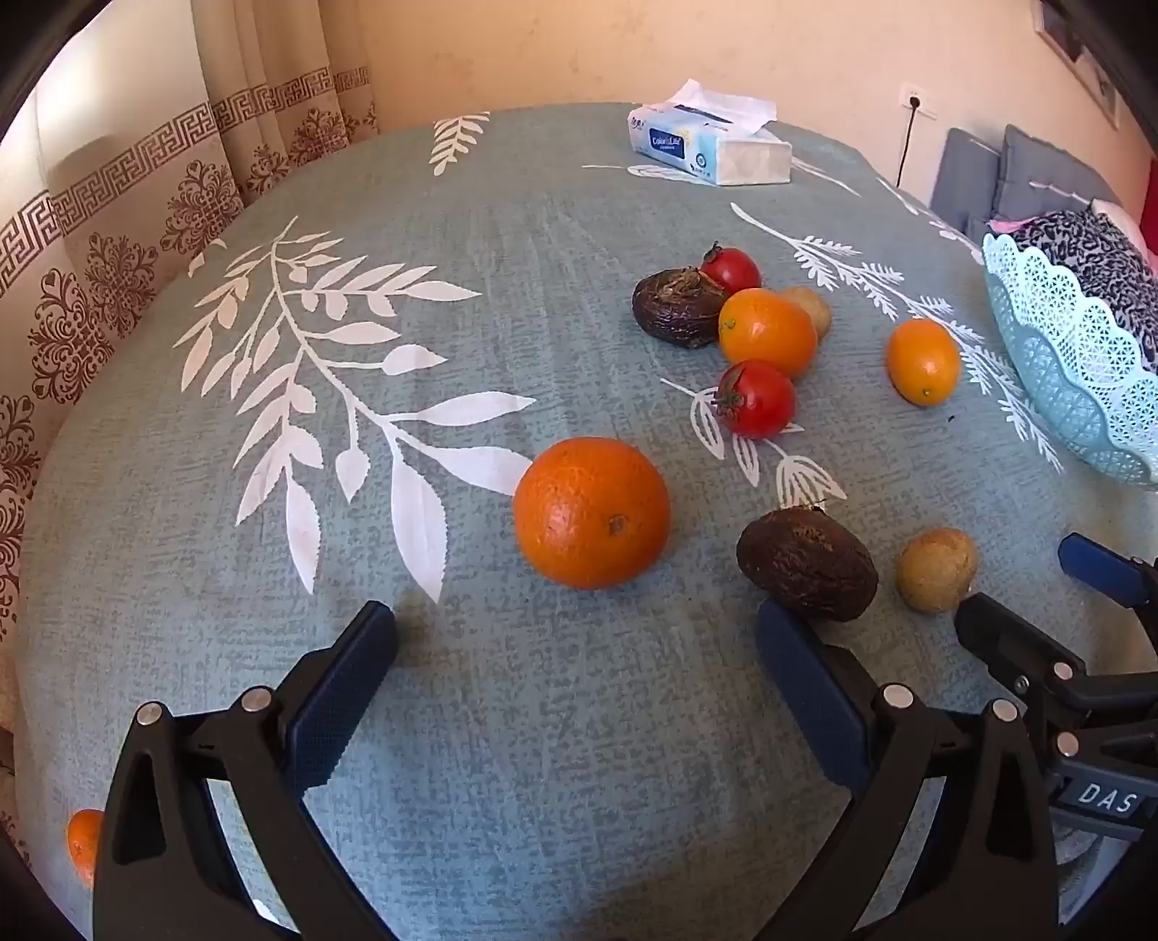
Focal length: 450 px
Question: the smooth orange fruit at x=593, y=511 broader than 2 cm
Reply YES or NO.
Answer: YES

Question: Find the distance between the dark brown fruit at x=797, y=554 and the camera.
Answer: 9.4 cm

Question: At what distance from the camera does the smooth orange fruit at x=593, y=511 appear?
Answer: 9.8 cm

